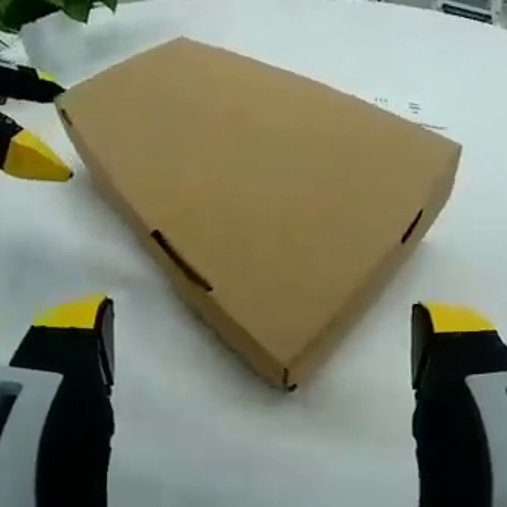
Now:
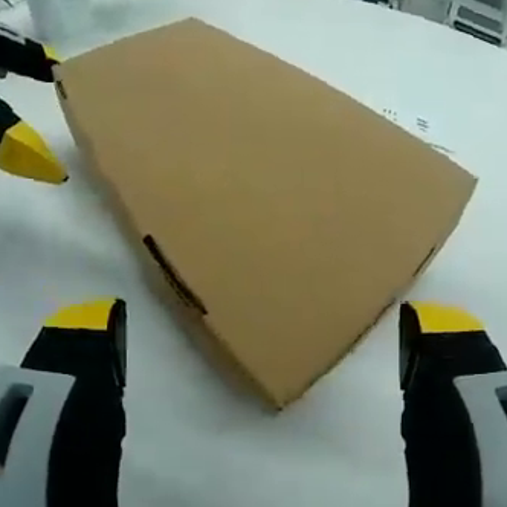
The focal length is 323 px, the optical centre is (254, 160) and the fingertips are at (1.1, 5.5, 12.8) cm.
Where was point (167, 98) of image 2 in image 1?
[160, 111]
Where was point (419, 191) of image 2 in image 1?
[399, 163]
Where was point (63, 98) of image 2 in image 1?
[68, 125]
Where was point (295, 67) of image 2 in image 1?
[284, 70]
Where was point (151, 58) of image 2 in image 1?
[144, 78]
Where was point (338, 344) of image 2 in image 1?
[334, 306]
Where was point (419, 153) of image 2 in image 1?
[406, 132]
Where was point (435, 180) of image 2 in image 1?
[421, 153]
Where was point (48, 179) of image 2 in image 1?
[51, 177]
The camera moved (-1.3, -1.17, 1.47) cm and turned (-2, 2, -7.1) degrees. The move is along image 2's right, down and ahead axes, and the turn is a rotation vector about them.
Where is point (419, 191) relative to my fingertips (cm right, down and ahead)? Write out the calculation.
In image 1: (399, 163)
Lens distortion: too large to triangulate
Estimated depth ≈ 14.0 cm
Right of the camera ≈ 7.9 cm
Down from the camera ≈ 1.5 cm
Offset = (right, down, depth) - fingertips = (7.9, 1.5, 14.0) - (1.1, 5.5, 12.8) = (6.8, -4.0, 1.2) cm
Between the fingers? no
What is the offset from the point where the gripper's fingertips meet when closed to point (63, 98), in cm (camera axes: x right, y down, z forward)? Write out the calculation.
In image 1: (68, 125)
Lens distortion: too large to triangulate
Estimated depth ≈ 20.6 cm
Right of the camera ≈ -14.2 cm
Down from the camera ≈ -4.6 cm
Offset = (right, down, depth) - fingertips = (-14.2, -4.6, 20.6) - (1.1, 5.5, 12.8) = (-15.3, -10.1, 7.8) cm
Between the fingers? no
